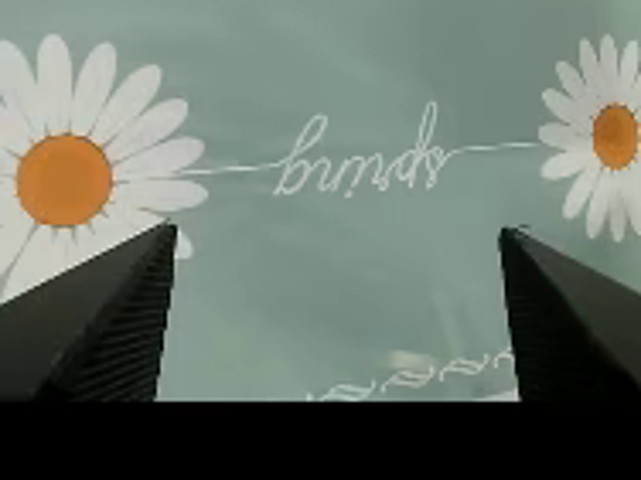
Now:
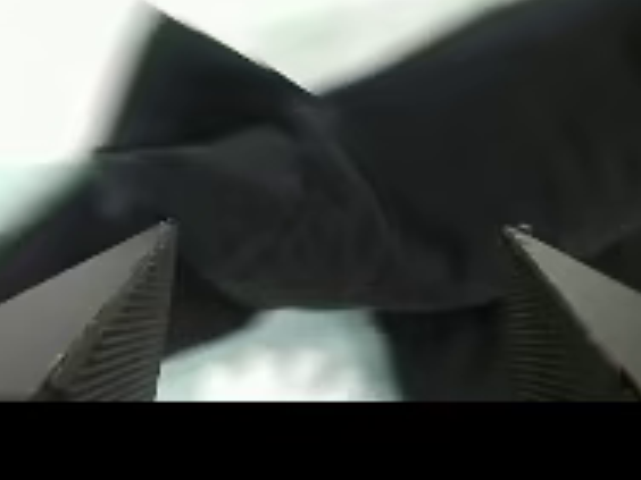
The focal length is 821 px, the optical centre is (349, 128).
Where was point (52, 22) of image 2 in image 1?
out of view
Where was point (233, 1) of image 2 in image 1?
out of view
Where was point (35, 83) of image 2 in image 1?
out of view
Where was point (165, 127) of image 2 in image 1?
out of view
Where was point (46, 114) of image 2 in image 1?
out of view
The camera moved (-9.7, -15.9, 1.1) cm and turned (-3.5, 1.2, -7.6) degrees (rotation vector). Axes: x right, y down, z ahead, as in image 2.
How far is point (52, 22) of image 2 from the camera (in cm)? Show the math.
Match in image 1: out of view, so can't triangulate
Depth ≈ 26.5 cm
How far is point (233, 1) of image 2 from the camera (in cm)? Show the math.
Match in image 1: out of view, so can't triangulate
Depth ≈ 29.5 cm
